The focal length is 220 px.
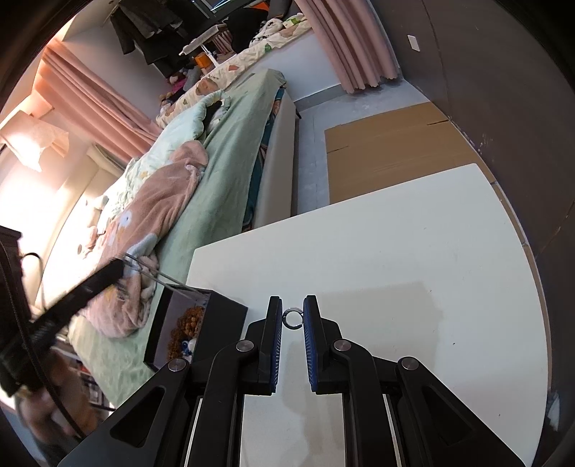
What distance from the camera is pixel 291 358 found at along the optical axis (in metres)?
0.193

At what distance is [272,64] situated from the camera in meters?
1.142

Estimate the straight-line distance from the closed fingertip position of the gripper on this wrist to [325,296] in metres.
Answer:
0.087

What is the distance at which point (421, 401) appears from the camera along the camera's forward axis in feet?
0.153

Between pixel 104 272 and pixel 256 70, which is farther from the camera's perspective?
pixel 256 70

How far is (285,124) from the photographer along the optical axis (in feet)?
3.330

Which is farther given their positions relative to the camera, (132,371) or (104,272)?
(132,371)

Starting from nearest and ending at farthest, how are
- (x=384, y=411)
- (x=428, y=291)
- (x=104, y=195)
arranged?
1. (x=384, y=411)
2. (x=428, y=291)
3. (x=104, y=195)

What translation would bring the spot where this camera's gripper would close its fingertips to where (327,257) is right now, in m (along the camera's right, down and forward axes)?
(0.038, -0.026, 0.100)

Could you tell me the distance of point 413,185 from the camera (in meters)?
0.210

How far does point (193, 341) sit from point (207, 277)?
114mm

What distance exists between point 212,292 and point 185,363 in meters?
0.147

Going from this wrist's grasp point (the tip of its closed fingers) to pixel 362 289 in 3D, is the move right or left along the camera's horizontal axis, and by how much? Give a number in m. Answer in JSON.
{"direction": "right", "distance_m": 0.065}

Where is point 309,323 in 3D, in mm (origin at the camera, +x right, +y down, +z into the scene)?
(8, 34, 96)

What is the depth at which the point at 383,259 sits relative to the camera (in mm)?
195

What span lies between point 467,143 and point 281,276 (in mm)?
977

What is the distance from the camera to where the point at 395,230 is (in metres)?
0.201

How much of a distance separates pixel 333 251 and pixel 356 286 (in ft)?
0.156

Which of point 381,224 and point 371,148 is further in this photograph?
point 371,148

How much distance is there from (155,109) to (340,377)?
2436mm

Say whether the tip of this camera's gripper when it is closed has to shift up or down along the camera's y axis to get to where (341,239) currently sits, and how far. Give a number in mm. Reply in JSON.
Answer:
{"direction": "up", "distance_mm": 45}

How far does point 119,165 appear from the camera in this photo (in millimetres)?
1784

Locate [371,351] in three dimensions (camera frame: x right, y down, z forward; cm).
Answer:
(6.7, 8.6, 16.1)

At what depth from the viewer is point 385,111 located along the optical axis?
1.001 m

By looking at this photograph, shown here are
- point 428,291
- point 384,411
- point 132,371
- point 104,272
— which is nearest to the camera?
point 384,411

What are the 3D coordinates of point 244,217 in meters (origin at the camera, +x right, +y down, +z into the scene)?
(-0.116, -0.076, 0.547)
